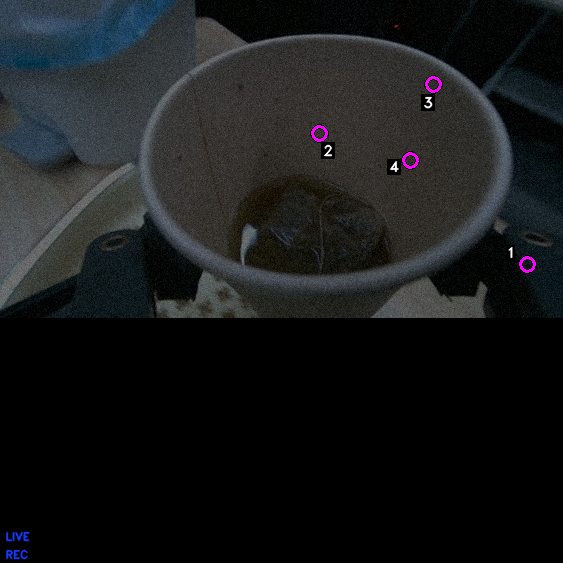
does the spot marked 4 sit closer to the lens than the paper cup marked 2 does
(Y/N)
Y
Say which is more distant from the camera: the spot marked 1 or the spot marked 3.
That's the spot marked 3.
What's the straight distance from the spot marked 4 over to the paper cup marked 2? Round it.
The distance is about 4 cm.
